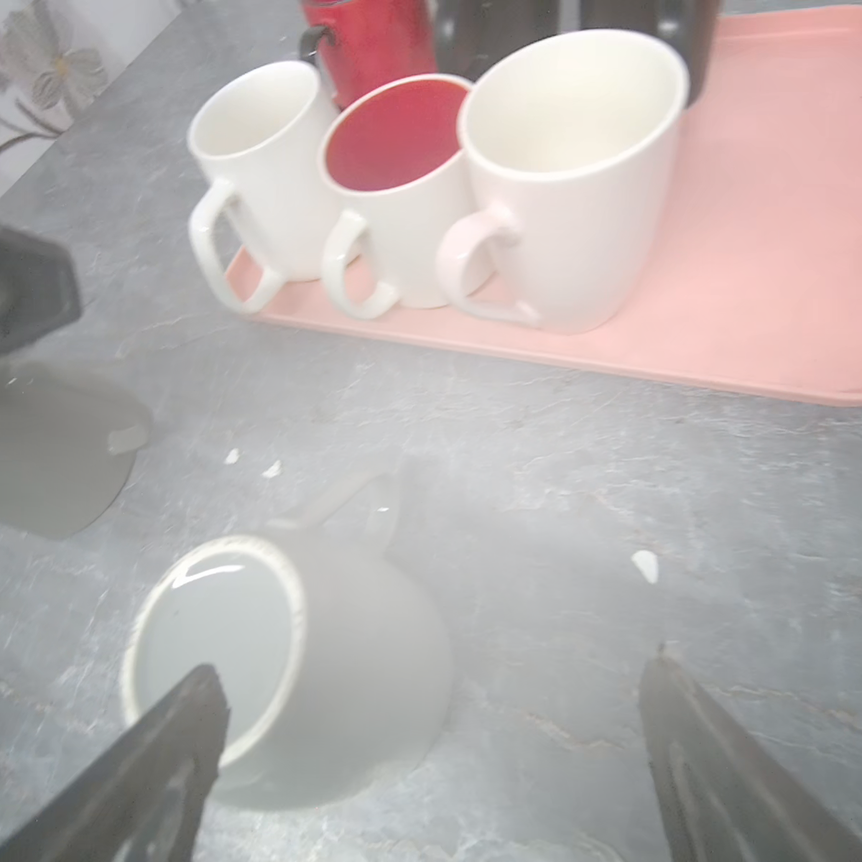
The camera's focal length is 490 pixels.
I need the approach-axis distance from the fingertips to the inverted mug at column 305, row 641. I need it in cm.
2.2 centimeters.
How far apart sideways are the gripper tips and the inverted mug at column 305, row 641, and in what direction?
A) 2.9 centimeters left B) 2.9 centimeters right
A) 2.9 centimeters left
